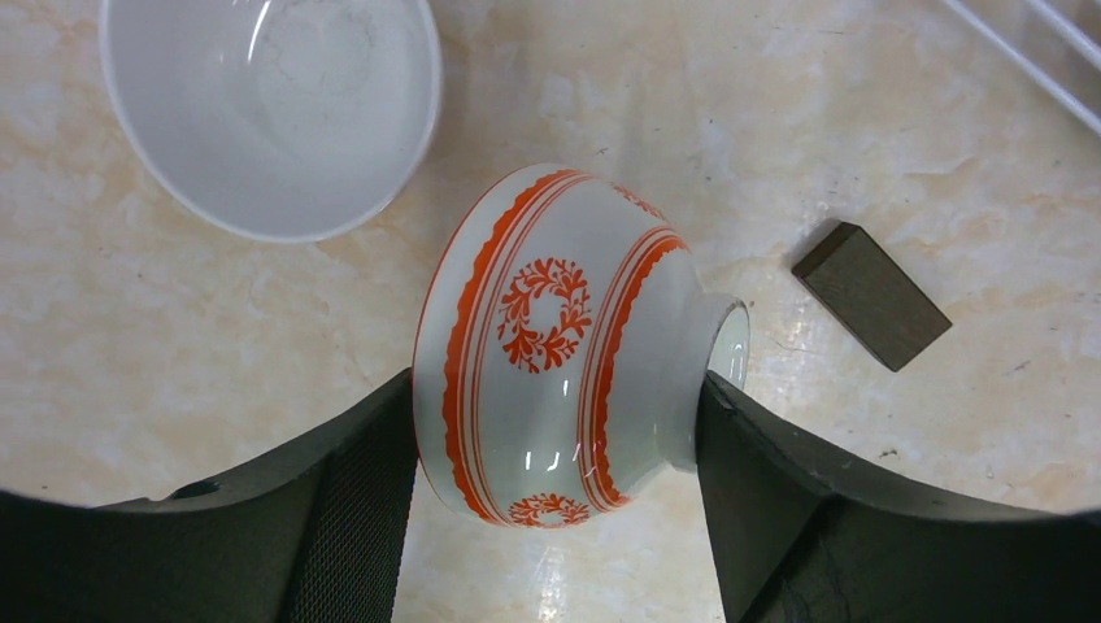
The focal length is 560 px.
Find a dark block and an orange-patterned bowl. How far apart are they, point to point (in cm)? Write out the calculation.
Dark block: pixel (847, 271), depth: about 22.1 cm
Orange-patterned bowl: pixel (575, 331), depth: about 12.1 cm
Offset in the image plane: about 11.2 cm
Depth offset = 22.1 - 12.1 = 10.0 cm
Straight-line distance = sqrt(offset in the image plane^2 + depth offset^2) = sqrt(11.2^2 + 10.0^2) = 15.0 cm
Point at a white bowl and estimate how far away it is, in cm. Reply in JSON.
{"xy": [273, 91], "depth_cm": 22.0}
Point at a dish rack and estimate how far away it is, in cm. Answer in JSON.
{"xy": [1045, 31], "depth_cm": 20.7}
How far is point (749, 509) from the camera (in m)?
0.102
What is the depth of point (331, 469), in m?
0.086
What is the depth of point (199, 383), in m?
0.265
